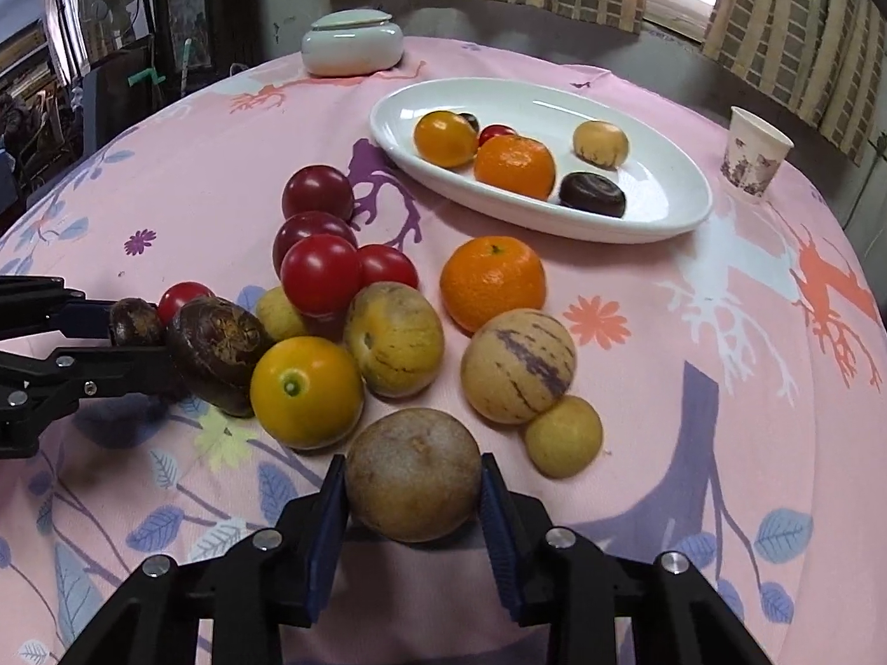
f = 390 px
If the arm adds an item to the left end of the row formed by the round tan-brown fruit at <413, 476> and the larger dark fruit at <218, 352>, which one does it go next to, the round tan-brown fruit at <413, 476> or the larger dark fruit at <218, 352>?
the larger dark fruit

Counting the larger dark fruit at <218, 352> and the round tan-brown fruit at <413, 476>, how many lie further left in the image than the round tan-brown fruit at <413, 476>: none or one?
one

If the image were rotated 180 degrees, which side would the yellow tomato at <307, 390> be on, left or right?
right

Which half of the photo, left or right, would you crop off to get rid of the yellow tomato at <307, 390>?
left

